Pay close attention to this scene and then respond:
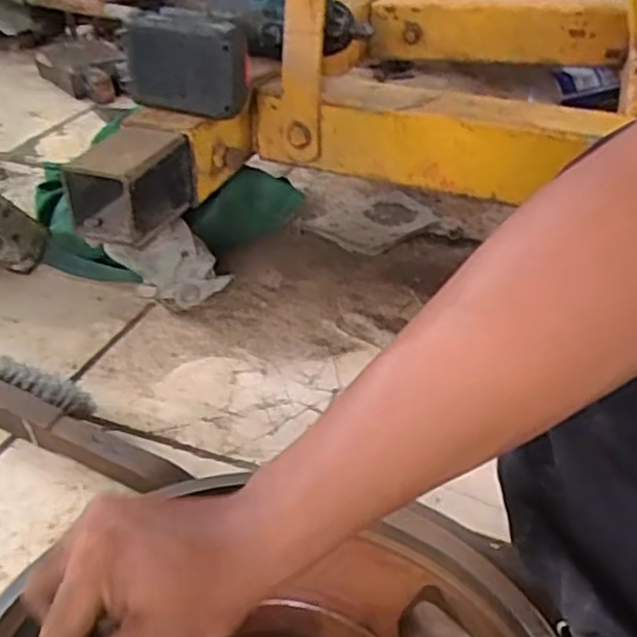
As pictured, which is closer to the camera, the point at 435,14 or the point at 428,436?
the point at 428,436

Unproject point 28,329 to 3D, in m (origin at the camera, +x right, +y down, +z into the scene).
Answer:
(-0.263, 0.010, 0.654)

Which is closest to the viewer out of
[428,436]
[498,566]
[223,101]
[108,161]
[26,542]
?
[428,436]

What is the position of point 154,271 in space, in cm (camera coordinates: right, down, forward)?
(-14.4, -4.2, 64.3)

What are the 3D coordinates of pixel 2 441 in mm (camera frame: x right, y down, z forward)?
(-238, 93, 538)

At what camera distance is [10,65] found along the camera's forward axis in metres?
1.32

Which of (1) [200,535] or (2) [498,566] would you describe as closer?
(1) [200,535]

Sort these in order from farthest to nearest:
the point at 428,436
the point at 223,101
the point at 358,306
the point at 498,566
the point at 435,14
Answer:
the point at 435,14, the point at 358,306, the point at 223,101, the point at 498,566, the point at 428,436

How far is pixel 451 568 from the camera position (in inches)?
16.33

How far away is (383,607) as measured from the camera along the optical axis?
410mm

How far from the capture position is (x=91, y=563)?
12.73 inches

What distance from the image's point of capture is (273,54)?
753 mm

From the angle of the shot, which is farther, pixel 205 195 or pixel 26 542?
pixel 205 195

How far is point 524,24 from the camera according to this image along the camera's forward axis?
3.338ft

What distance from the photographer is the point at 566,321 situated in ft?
1.01

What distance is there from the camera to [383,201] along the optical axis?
88.0cm

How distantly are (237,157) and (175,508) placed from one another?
412 mm

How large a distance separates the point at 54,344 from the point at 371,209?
1.317 ft

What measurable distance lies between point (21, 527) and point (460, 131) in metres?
0.47

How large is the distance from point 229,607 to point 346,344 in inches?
13.66

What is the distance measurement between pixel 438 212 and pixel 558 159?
228 mm

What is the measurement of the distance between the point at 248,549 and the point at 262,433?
22.3 centimetres

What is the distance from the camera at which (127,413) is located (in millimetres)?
574
